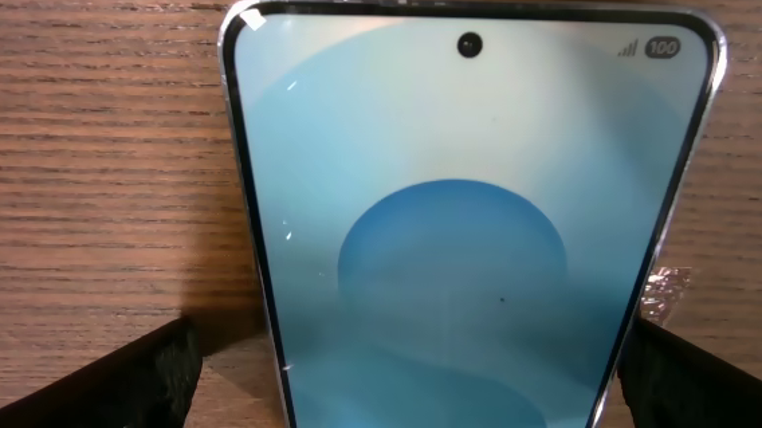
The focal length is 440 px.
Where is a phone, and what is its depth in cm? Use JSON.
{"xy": [464, 132], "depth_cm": 6.5}
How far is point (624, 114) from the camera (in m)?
0.06
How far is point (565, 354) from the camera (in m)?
0.09
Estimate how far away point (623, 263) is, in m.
0.08
